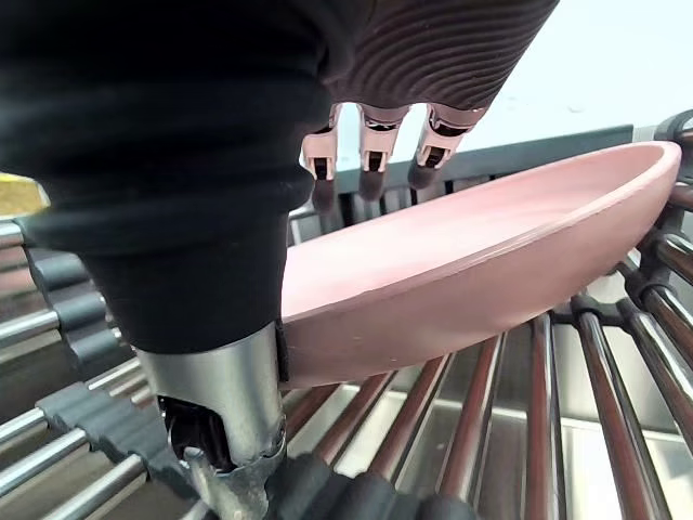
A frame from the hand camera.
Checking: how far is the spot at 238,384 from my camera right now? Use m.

0.066

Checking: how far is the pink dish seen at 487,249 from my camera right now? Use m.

0.080

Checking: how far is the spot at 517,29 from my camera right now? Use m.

0.073

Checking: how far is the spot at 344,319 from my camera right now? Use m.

0.081

